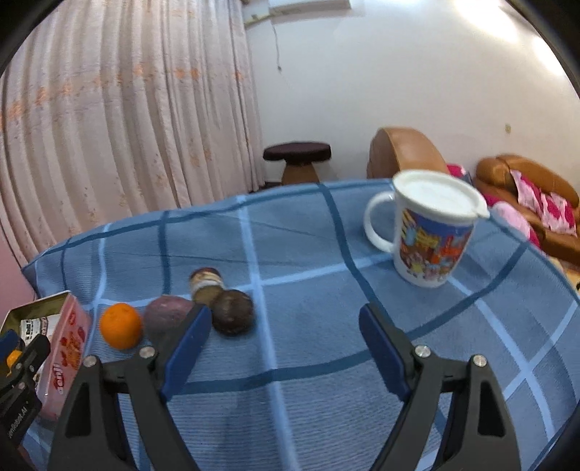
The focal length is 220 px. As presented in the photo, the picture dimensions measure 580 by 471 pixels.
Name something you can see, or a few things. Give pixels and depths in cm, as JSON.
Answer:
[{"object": "lidded white mug", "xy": [431, 236], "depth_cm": 15.9}]

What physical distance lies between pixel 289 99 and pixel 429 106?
4.922 feet

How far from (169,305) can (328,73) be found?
95.98 inches

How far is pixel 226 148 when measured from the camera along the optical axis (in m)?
1.82

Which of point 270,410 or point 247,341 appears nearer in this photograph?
point 270,410

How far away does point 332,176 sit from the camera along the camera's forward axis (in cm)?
234.9

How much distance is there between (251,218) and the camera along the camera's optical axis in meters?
0.25

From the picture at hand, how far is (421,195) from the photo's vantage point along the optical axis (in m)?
0.16

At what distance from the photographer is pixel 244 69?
5.510 ft

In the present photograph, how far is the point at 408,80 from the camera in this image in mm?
1460

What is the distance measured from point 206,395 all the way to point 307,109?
2.47 m

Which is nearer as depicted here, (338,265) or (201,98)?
(338,265)

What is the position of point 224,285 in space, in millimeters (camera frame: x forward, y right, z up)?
(227, -62, -40)

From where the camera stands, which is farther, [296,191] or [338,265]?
[296,191]

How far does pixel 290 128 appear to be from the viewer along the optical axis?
7.147 feet

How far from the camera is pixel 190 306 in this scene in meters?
0.16

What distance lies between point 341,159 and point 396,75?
1.16 m

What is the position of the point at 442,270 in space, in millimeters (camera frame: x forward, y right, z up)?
(176, 155, -22)
